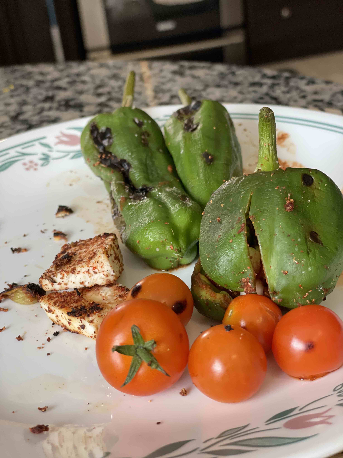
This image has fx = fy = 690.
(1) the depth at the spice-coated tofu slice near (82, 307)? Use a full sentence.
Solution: The distance from the camera to the spice-coated tofu slice near (82, 307) is 248 mm.
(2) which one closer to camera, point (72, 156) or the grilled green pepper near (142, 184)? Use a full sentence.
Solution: Looking at point (72, 156) and the grilled green pepper near (142, 184), what sits nearer the lens is the grilled green pepper near (142, 184).
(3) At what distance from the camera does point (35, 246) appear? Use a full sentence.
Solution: Point (35, 246) appears at a camera distance of 294 mm.
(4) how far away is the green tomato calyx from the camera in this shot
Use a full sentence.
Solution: The z-distance from the camera to the green tomato calyx is 204 mm.
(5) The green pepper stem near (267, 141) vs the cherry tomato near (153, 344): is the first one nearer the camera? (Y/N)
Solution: N
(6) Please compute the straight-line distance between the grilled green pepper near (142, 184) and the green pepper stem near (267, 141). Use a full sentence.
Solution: The estimated distance from the green pepper stem near (267, 141) to the grilled green pepper near (142, 184) is 69 mm.
